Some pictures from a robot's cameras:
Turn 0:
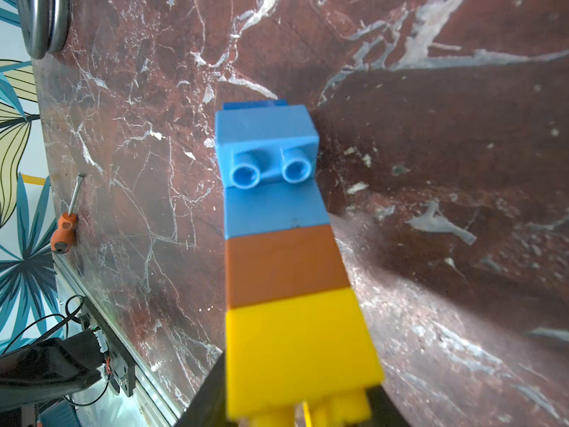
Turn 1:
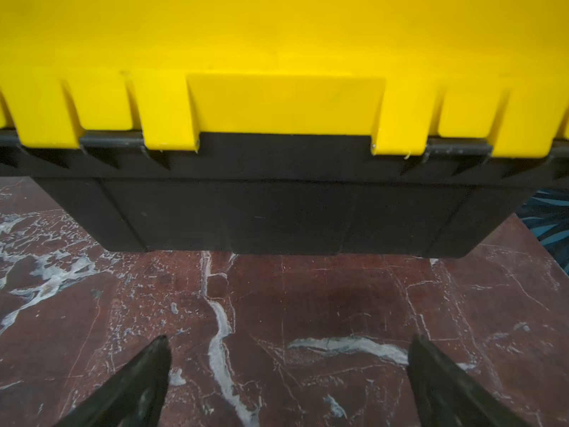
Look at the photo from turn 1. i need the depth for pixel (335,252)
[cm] 21.7 cm
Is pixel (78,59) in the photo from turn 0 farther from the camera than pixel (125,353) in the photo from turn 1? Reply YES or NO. YES
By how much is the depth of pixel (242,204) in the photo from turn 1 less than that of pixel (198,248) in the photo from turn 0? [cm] 5.0 cm
